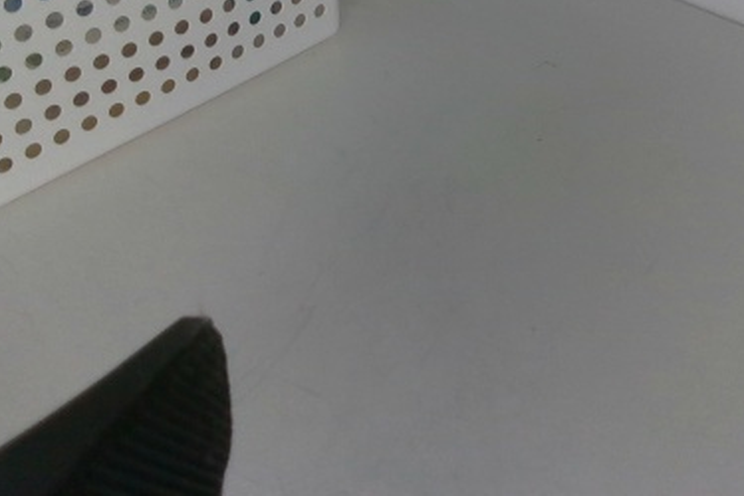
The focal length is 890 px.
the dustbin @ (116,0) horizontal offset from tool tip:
Left: 17 cm.
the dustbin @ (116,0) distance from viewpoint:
45 cm.
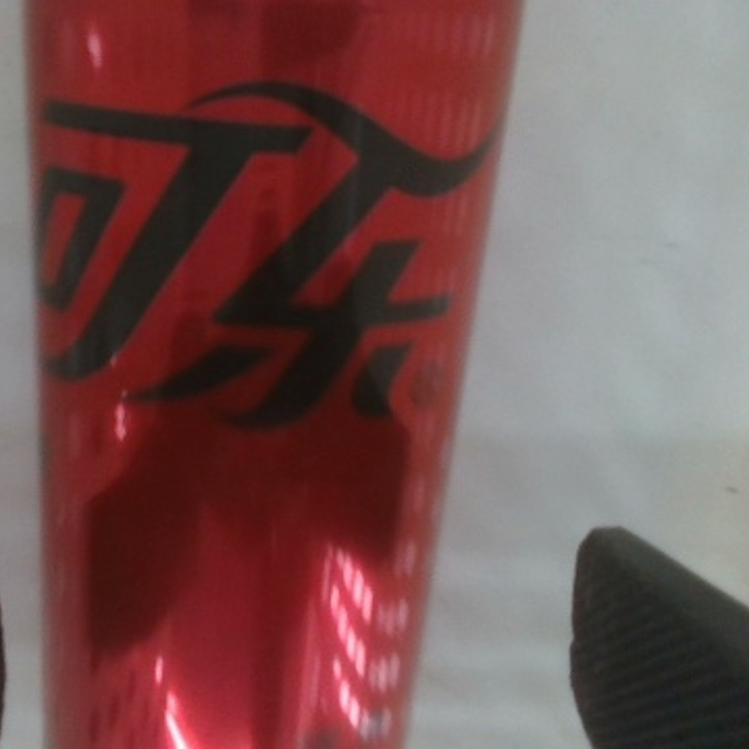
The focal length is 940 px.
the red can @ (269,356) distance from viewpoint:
15 cm.
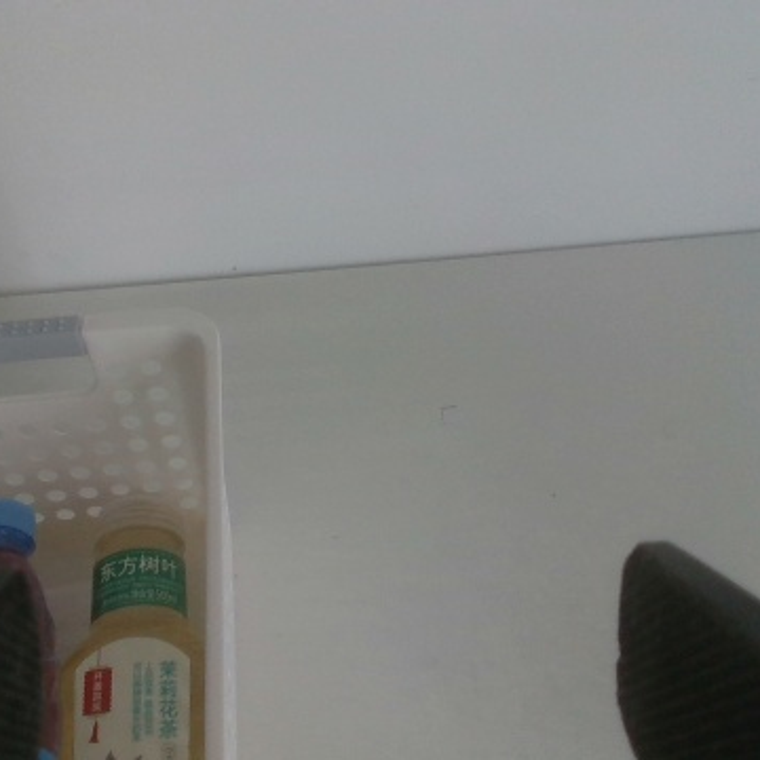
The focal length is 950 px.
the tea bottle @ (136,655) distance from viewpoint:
36 cm.
